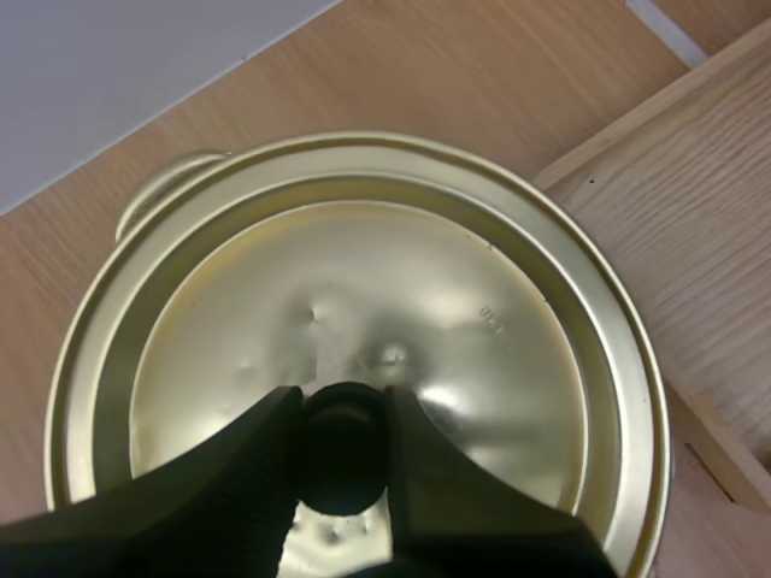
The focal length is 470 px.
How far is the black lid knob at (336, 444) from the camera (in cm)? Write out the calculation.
Physical span ≈ 3.0 cm
Endpoints: (336, 384), (336, 515)
Span in pixels = 515 - 384 = 131 px
Distance from the camera = focal length · physical span / span in pixels = 470 · 3.0 / 131 = 10.8 cm
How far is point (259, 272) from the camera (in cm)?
14.3
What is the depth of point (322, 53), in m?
0.249
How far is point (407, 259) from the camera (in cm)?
14.2
